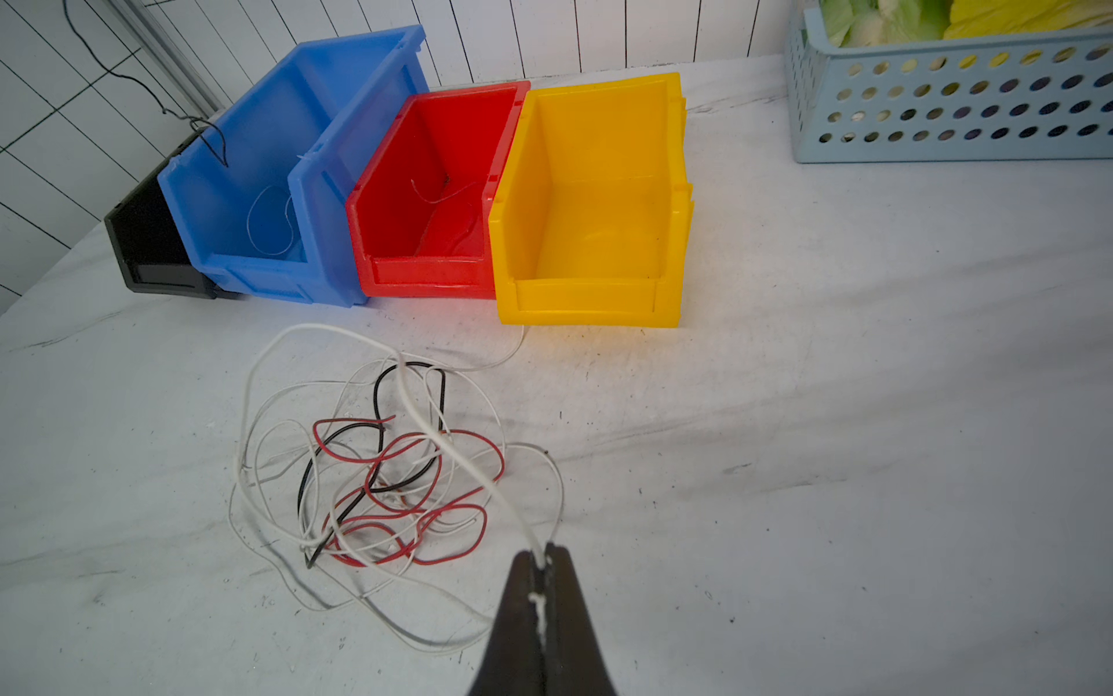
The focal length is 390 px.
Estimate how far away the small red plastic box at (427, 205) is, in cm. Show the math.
Real size ≈ 18.5 cm
Edge pixels: (413, 296), (447, 90)
Size in the image = √((447 − 413)² + (296 − 90)²) = 209 px
Depth = focal length × real size / size in the image = 390 × 18.5 / 209 = 34.5 cm
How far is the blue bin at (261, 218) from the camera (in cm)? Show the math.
Real size ≈ 25.1 cm
Edge pixels: (246, 292), (320, 40)
Size in the image = √((320 − 246)² + (292 − 40)²) = 263 px
Depth = focal length × real size / size in the image = 390 × 25.1 / 263 = 37.2 cm
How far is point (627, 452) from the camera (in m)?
0.237
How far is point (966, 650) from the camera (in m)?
0.167
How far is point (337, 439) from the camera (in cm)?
28.5
